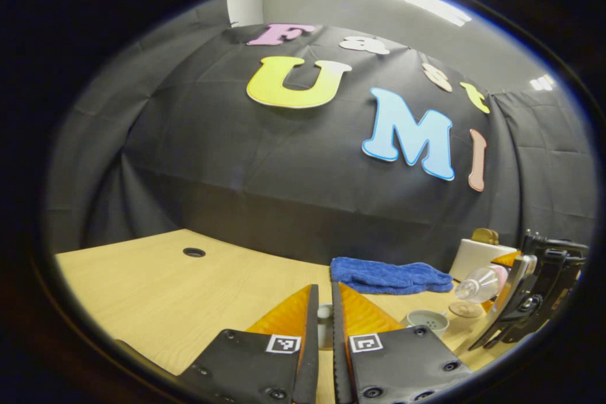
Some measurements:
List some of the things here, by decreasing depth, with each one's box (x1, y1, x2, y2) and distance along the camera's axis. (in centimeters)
blue letter M: [362, 87, 454, 181], 54.8 cm
yellow letter U: [247, 56, 351, 109], 48.0 cm
blue towel: [330, 257, 453, 295], 39.2 cm

